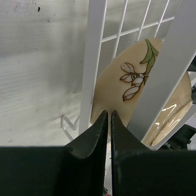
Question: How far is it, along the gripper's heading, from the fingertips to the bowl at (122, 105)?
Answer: 0.8 centimetres

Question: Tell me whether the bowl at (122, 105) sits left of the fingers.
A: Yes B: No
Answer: B

